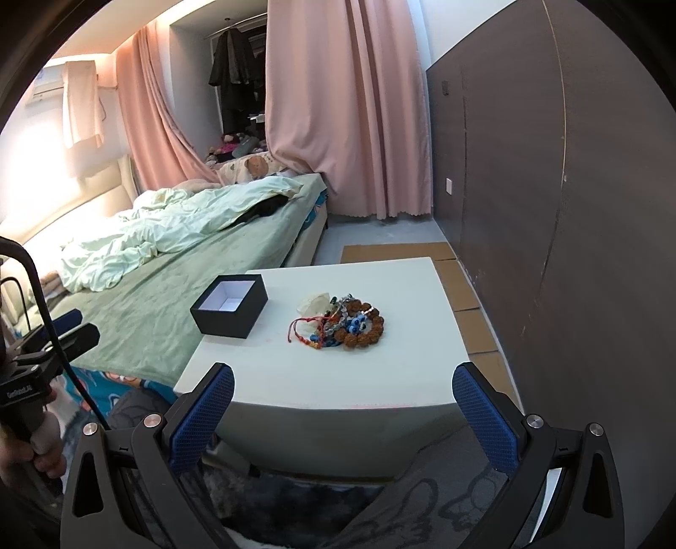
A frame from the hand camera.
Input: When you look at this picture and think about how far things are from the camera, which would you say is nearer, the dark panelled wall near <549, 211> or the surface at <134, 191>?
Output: dark panelled wall near <549, 211>
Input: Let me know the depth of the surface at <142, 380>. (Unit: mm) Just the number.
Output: 343
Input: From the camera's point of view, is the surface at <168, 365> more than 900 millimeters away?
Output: No.
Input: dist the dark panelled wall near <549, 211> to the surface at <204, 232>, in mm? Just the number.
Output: 1139
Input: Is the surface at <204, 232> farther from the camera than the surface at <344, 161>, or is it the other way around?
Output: surface at <344, 161>
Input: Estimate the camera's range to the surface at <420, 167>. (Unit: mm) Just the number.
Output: 1627
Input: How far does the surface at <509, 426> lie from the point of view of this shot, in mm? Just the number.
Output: 60
